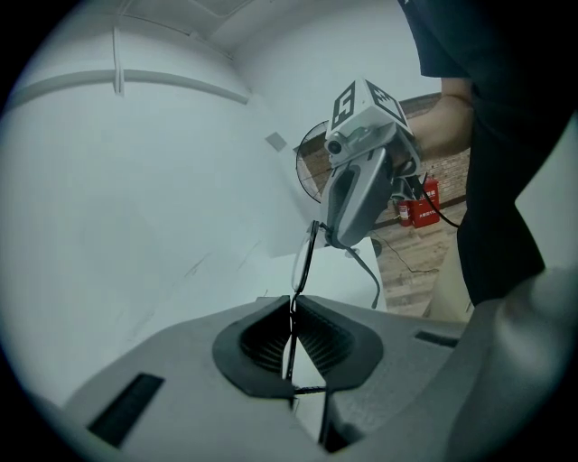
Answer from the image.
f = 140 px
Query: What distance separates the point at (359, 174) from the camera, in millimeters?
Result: 126mm
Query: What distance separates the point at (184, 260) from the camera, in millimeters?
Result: 446mm
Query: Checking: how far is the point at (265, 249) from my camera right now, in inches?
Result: 34.1in
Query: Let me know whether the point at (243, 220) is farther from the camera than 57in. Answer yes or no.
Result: No
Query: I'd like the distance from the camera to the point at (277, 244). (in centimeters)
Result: 99.8cm
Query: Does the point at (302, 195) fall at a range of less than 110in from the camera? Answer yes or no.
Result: Yes
